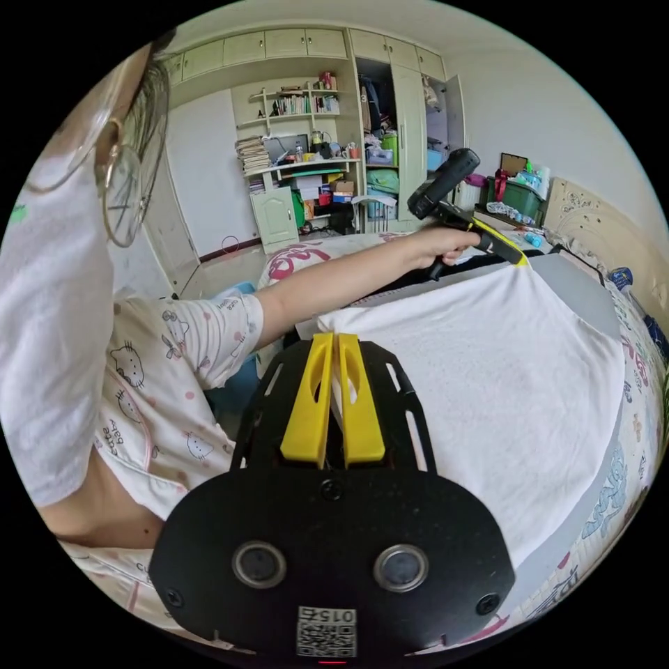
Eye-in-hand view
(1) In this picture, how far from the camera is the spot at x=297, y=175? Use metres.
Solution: Approx. 2.098m
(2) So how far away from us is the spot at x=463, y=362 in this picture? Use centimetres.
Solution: Approx. 28.2cm
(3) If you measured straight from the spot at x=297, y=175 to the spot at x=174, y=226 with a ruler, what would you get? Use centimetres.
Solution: Approx. 189.0cm
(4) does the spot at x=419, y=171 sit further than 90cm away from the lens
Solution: Yes
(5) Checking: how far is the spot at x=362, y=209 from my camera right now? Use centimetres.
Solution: Approx. 251.4cm
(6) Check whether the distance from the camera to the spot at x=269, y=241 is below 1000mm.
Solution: No
